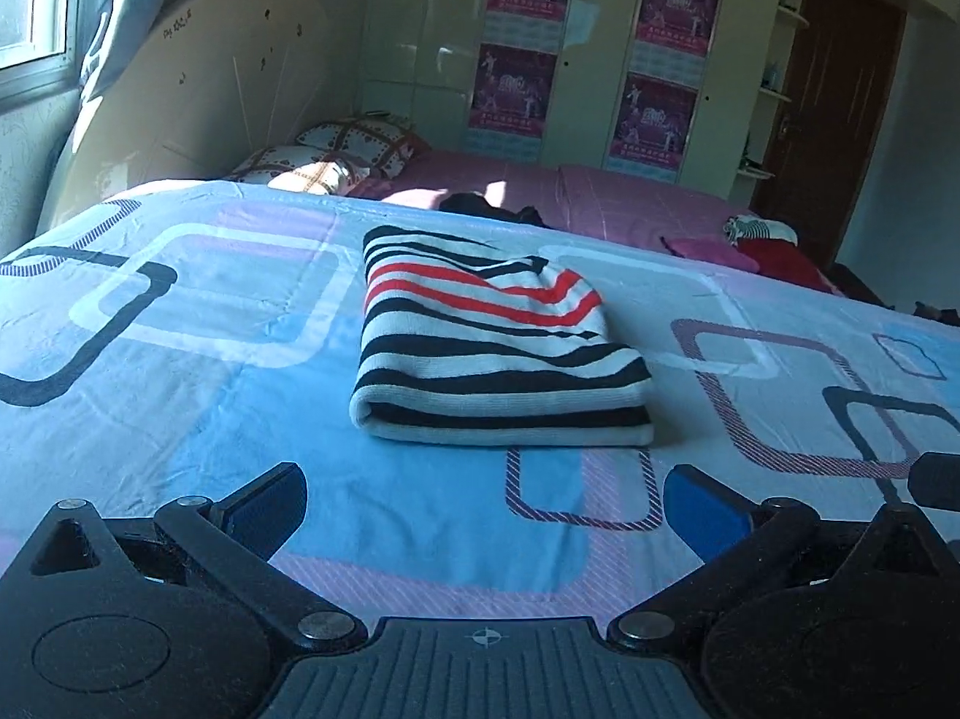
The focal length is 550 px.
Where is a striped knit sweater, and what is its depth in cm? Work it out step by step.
Pixel: (480, 344)
Edge pixels: (362, 330), (637, 354)
Size in pixels = sqrt((637 - 362)**2 + (354 - 330)**2) = 276 px
True size ~ 19.9 cm
Distance from the camera = focal length * true size / size in pixels = 550 * 19.9 / 276 = 39.7 cm
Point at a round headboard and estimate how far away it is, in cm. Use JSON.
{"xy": [225, 78], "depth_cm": 124.8}
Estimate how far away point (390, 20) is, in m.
2.384
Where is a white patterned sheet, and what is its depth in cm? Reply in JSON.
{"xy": [177, 348], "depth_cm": 39.8}
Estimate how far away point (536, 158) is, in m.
2.751
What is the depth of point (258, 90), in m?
1.457
